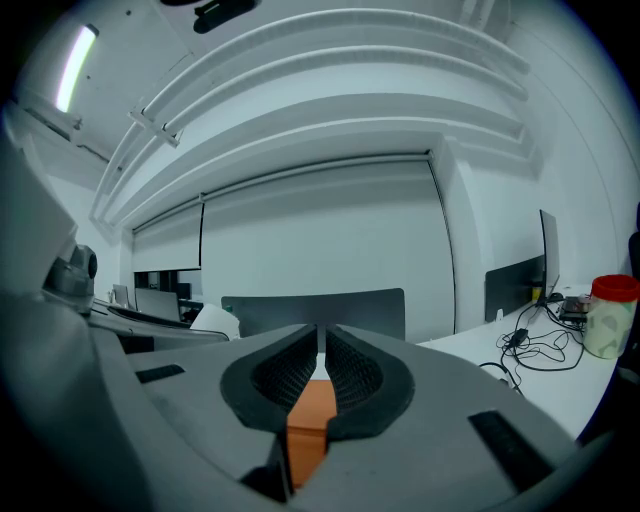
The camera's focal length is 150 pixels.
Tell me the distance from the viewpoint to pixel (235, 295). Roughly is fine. Pixel (235, 295) sits 0.96 m from the camera.
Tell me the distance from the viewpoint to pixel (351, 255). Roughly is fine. Pixel (351, 255) sits 0.85 m from the camera.
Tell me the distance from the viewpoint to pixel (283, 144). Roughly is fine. Pixel (283, 144) sits 0.77 m from the camera.
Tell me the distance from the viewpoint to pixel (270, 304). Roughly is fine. Pixel (270, 304) sits 0.61 m from the camera.
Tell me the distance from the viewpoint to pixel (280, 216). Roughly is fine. Pixel (280, 216) sits 0.96 m from the camera.
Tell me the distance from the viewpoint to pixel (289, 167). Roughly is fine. Pixel (289, 167) sits 0.97 m from the camera.
